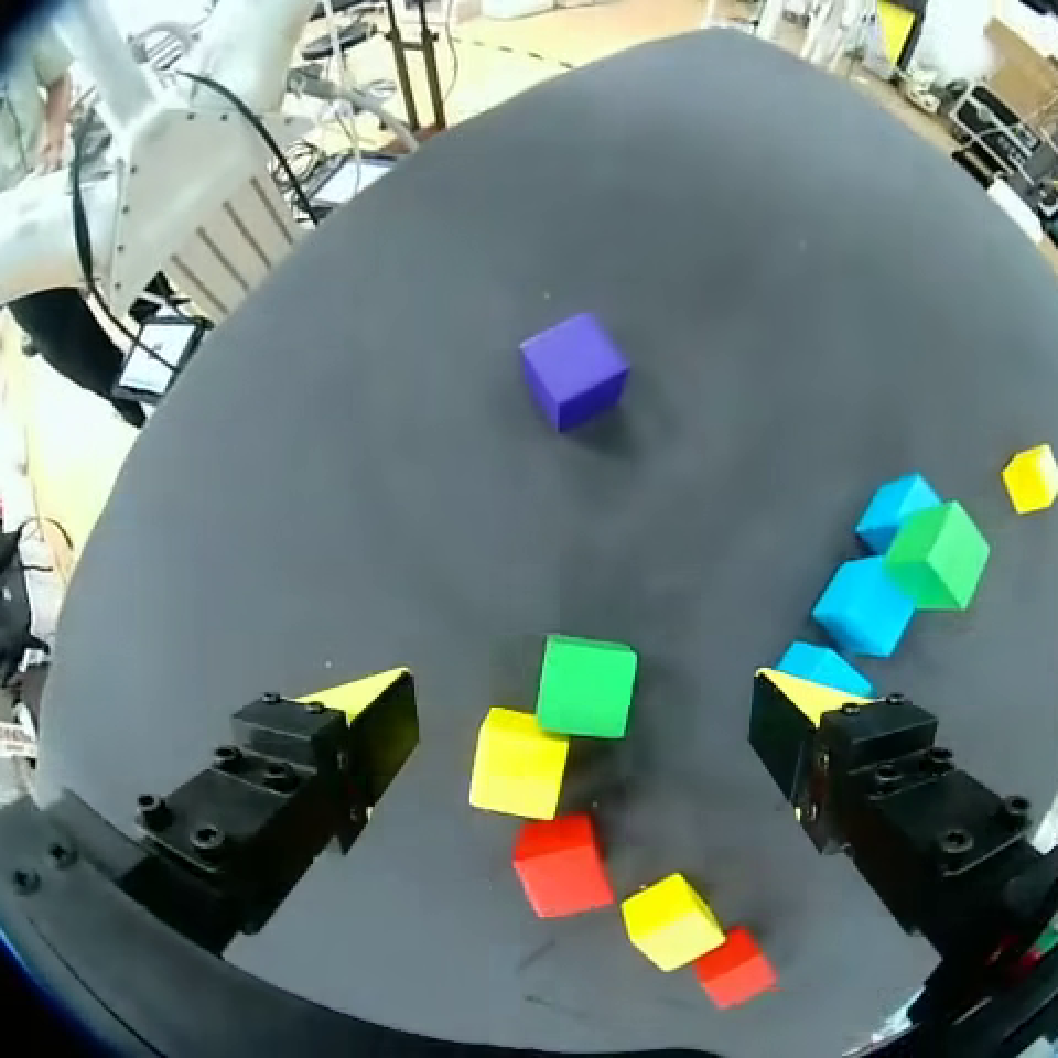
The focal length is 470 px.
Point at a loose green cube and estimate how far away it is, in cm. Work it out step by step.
Position in the image: (589, 682)
Edge pixels: (538, 682), (632, 695)
Size in the image = √((632 − 538)² + (695 − 682)²) = 95 px
Actual size ≈ 3.0 cm
Depth = focal length × actual size / size in the image = 470 × 3.0 / 95 = 14.8 cm
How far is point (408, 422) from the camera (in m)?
0.181
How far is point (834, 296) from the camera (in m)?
0.216
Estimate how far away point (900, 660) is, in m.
0.183
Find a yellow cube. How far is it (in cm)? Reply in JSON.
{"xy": [523, 763], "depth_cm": 13.4}
